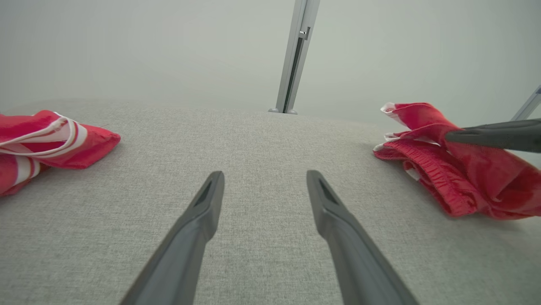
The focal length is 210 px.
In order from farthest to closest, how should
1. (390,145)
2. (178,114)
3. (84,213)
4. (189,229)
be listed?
(178,114), (390,145), (84,213), (189,229)

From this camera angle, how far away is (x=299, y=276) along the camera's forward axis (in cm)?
16.0

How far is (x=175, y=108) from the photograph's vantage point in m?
0.363

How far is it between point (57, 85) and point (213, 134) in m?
0.706

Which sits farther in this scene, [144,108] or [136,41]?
[136,41]

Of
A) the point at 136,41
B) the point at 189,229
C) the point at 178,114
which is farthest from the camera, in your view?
the point at 136,41

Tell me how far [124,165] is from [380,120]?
0.873m

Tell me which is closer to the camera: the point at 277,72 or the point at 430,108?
the point at 430,108

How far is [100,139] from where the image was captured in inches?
8.10

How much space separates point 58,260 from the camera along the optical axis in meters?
0.139

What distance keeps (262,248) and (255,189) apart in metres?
0.065

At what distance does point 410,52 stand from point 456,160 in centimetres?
62.6

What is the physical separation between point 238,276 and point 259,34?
2.141 feet

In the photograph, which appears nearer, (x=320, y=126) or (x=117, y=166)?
(x=117, y=166)

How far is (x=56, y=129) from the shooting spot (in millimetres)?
163

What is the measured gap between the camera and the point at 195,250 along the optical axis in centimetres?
6.8

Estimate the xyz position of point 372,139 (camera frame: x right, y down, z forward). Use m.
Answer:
(0.184, -0.037, 0.374)

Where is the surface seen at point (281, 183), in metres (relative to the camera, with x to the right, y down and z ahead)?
(0.012, 0.027, 0.234)

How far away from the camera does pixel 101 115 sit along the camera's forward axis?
30.5 centimetres

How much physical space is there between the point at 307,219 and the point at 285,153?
0.109 m

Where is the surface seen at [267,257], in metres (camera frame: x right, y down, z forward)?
(-0.003, 0.079, 0.167)

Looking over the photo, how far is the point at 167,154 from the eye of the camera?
0.246 m

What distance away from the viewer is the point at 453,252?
7.76 inches
